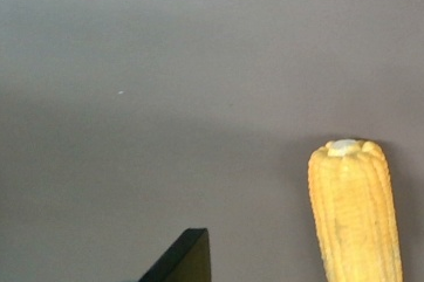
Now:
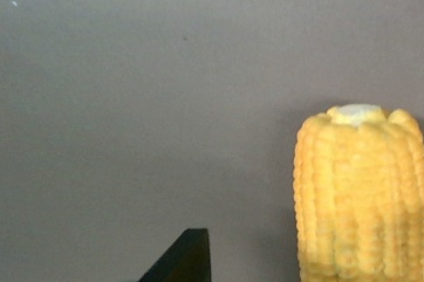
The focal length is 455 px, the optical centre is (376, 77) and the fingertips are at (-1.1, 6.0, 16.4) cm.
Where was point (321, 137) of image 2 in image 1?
[322, 166]
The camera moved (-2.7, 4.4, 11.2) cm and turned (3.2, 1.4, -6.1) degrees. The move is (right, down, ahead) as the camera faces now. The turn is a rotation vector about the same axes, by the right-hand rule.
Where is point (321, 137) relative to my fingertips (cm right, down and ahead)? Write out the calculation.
Same point in image 1: (322, 166)
Lens distortion: small
Corrected for the turn = (322, 166) rotated by (-3.2, -1.4, 6.1) degrees = (299, 186)
Parallax in y = 186 - 137 = 49 px
Pixels from centre = 186 - 77 = 109 px
Depth = (focal length * move down - pixels from centre * move ahead) / parallax = (455 * 4.4 - 109 * 11.2) / 49 = (2002 - 1220.8) / 49 = 781.2 / 49 = 15.9 cm
Right of the camera = (x - centre x) * depth / focal length = (321 - 376) * 15.9 / 455 = -1.9 cm
Down from the camera = (y - centre y) * depth / focal length = (137 - 77) * 15.9 / 455 = 2.1 cm
Offset = (right, down, depth) - fingertips = (-1.9, 2.1, 15.9) - (-1.1, 6.0, 16.4) = (-0.8, -3.9, -0.5) cm
Is that point where the fingertips would close? no
